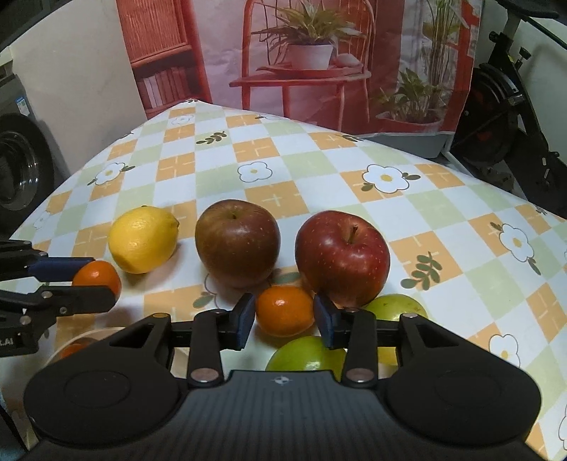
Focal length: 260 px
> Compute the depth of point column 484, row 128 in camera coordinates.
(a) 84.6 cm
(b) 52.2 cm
(a)
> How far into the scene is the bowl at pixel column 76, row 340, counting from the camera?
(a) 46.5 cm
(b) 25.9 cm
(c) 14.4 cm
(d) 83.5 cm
(c)
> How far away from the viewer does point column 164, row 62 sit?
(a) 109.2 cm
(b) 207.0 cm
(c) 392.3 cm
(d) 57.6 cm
(d)
